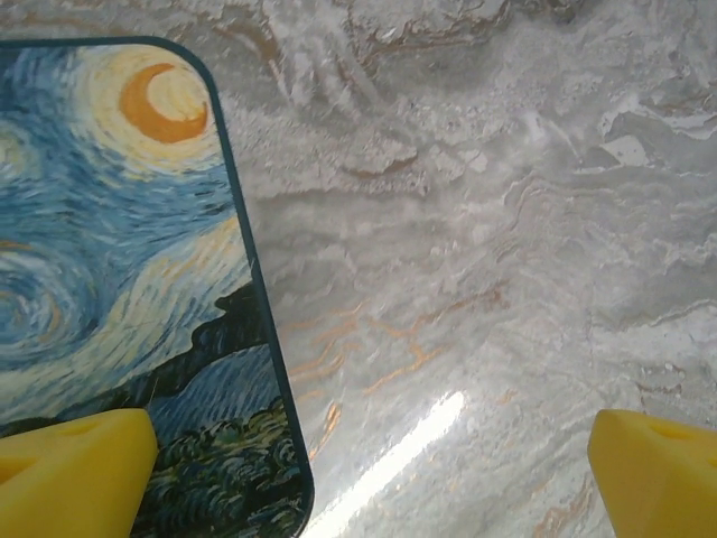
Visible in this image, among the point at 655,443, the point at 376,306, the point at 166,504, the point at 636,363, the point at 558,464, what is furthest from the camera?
the point at 636,363

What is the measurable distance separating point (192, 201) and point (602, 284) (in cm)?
22.4

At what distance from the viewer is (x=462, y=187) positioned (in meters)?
0.22

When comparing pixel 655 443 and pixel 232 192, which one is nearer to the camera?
pixel 655 443

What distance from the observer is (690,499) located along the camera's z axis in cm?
6.5

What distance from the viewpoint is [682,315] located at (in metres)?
0.26

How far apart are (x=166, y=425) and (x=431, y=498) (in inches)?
5.51

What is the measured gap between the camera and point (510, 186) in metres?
0.23

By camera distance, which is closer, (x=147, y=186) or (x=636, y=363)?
(x=147, y=186)

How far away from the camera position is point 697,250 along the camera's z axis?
0.898 ft

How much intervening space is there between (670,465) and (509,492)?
0.16 metres

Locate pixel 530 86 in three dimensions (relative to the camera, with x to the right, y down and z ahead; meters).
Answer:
(0.093, -0.103, 0.245)

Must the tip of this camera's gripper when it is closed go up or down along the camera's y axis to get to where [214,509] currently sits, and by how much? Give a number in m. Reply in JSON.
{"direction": "down", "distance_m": 0.019}

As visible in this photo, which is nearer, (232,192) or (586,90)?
(232,192)

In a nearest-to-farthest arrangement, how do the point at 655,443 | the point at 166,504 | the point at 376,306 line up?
the point at 655,443 < the point at 166,504 < the point at 376,306

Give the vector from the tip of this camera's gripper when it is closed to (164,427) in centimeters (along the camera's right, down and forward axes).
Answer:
(-4.6, 0.0, 0.4)

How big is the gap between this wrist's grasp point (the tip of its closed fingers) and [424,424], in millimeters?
114

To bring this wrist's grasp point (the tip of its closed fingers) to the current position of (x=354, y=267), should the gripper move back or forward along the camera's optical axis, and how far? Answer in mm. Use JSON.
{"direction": "forward", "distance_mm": 104}

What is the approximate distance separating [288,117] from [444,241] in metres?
0.09

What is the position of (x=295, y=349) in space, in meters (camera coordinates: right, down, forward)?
(-0.029, 0.033, 0.183)

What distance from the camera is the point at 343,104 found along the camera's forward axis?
205 mm

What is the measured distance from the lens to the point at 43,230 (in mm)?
94

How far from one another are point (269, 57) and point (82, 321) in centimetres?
14.8

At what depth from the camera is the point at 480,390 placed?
210 millimetres

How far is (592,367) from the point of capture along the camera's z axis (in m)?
0.23

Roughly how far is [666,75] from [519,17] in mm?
117

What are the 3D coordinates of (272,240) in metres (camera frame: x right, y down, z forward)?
(-0.039, -0.012, 0.186)
